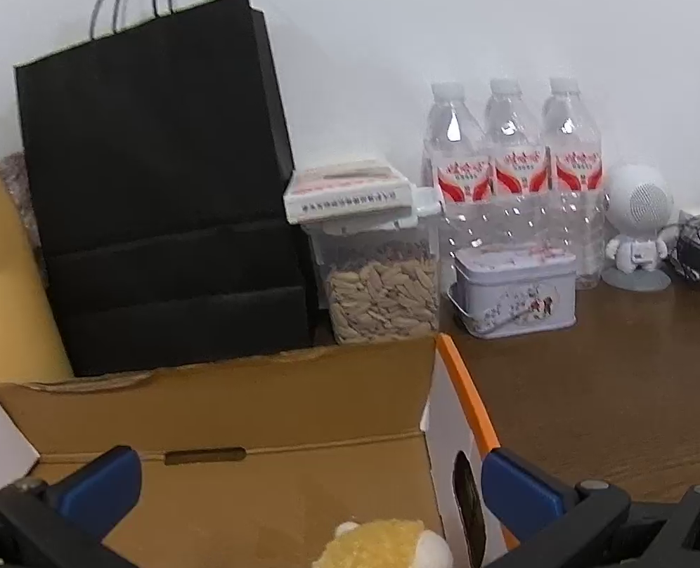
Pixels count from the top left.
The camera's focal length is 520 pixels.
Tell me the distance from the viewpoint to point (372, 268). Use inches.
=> About 17.5 inches.
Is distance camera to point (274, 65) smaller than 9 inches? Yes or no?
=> No.
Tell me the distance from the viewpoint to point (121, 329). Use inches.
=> About 18.7 inches.
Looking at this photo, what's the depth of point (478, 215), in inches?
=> About 20.1 inches.
